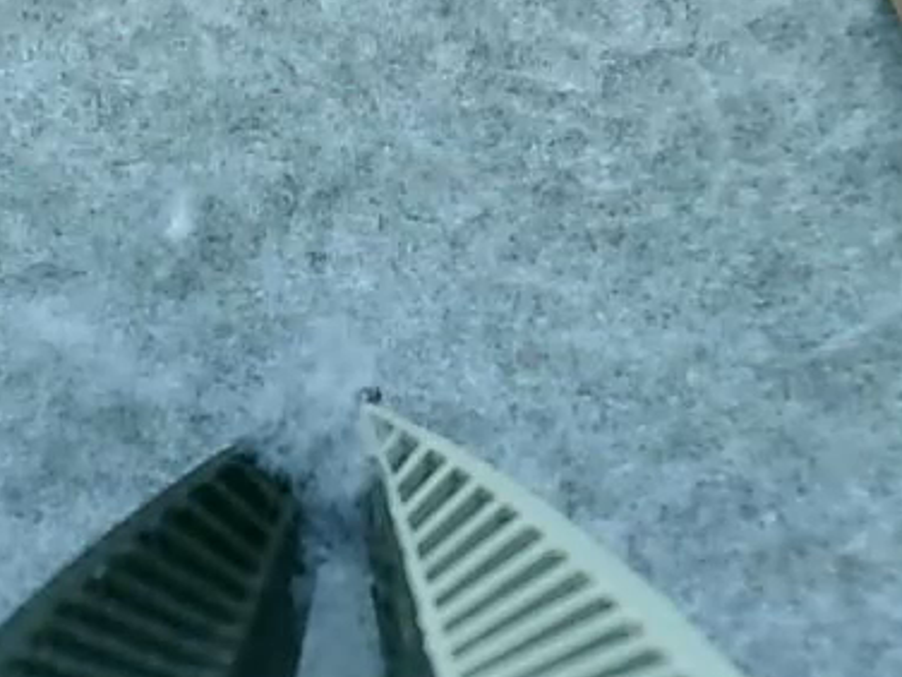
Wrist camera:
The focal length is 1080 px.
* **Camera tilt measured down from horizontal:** 87°
